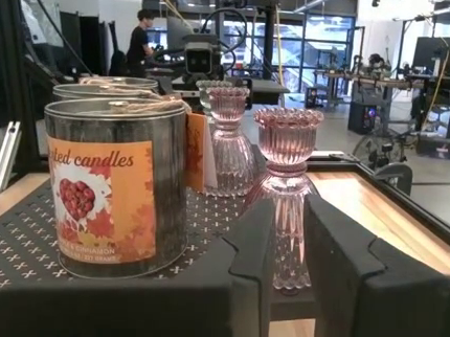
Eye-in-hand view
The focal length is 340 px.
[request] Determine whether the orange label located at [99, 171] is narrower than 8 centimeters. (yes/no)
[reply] yes
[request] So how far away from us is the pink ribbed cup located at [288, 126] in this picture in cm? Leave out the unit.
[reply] 18.1
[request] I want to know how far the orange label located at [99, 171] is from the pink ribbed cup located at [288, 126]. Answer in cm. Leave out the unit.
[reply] 10.2
